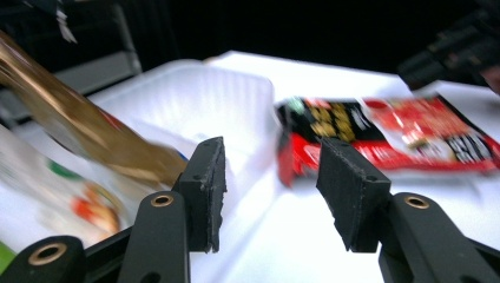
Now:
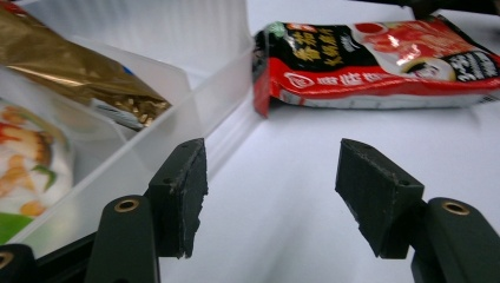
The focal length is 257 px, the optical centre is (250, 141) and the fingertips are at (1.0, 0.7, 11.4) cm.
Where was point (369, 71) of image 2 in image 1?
[378, 146]
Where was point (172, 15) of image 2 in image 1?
[208, 96]
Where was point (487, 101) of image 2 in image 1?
[486, 179]
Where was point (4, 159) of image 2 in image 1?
[94, 235]
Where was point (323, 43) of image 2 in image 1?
[337, 118]
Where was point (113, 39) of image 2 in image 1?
[160, 118]
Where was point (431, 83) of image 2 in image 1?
[434, 161]
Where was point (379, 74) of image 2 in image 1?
[387, 151]
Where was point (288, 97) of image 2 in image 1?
[308, 171]
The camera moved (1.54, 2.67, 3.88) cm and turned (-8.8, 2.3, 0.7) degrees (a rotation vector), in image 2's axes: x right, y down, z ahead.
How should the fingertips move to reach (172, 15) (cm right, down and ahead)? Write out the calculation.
In image 1: (208, 96)
Lens distortion: small
Corrected for the turn = (208, 96) rotated by (8.8, -2.3, -0.7) degrees = (195, 54)
Parallax in y = 54 - 15 = 39 px
Pixels from centre = 54 - 141 = -87 px
Depth = (focal length · move down - pixels from centre · move ahead) / parallax = (257 · 2.67 - (-87) · 3.88) / 39 = (686.19 - (-337.56)) / 39 = 1023.75 / 39 = 26.2 cm
Right of the camera = (x - centre x) · depth / focal length = (172 - 250) · 26.2 / 257 = -8.0 cm
Down from the camera = (y - centre y) · depth / focal length = (15 - 141) · 26.2 / 257 = -12.8 cm
Offset = (right, down, depth) - fingertips = (-8.0, -12.8, 26.2) - (1.0, 0.7, 11.4) = (-9.0, -13.5, 14.8) cm
Is that point where the fingertips would close? no
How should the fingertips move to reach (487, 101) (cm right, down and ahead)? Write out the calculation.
In image 1: (486, 179)
Lens distortion: small
Corrected for the turn = (486, 179) rotated by (8.8, -2.3, -0.7) degrees = (466, 136)
Parallax in y = 136 - 101 = 35 px
Pixels from centre = 136 - 141 = -5 px
Depth = (focal length · move down - pixels from centre · move ahead) / parallax = (257 · 2.67 - (-5) · 3.88) / 35 = (686.19 - (-19.4)) / 35 = 705.59 / 35 = 20.2 cm
Right of the camera ≈ 18.9 cm
Down from the camera ≈ -3.1 cm
Offset = (right, down, depth) - fingertips = (18.9, -3.1, 20.2) - (1.0, 0.7, 11.4) = (17.9, -3.8, 8.8) cm
Is that point where the fingertips would close? no
